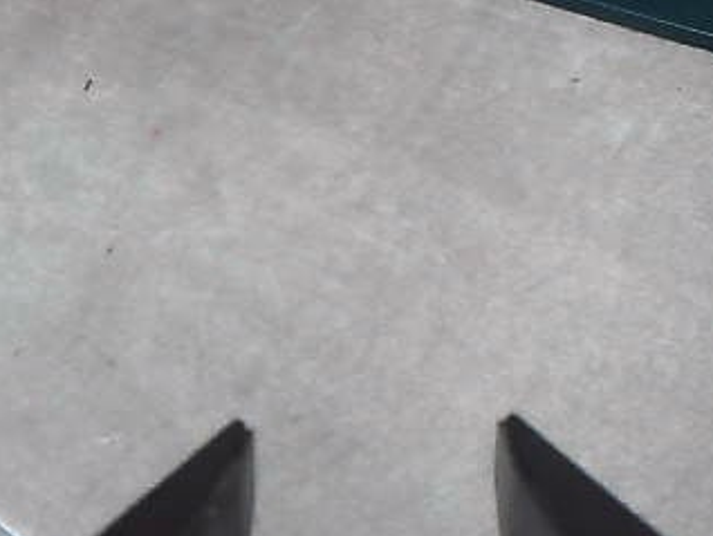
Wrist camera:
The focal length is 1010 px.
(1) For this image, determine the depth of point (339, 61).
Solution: 37.8 centimetres from the camera.
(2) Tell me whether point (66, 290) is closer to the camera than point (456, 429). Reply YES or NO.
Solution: NO
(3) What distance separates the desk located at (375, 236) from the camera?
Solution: 34.7 centimetres.
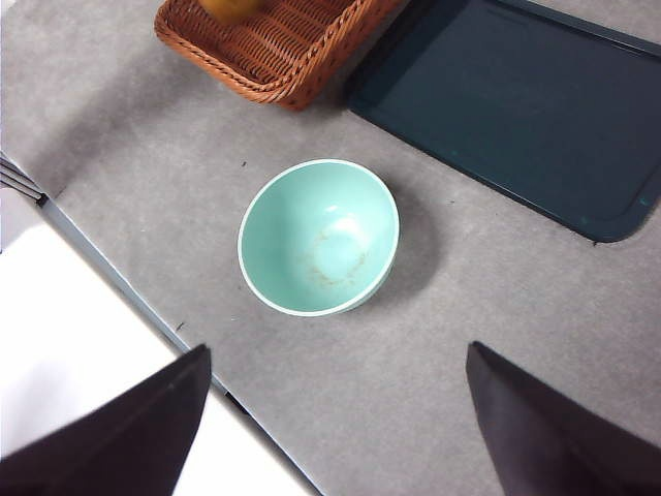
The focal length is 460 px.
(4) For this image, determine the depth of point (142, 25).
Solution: 55.6 centimetres from the camera.
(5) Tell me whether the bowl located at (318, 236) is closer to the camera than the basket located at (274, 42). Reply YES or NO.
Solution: YES
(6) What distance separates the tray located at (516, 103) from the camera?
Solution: 38.1 centimetres.
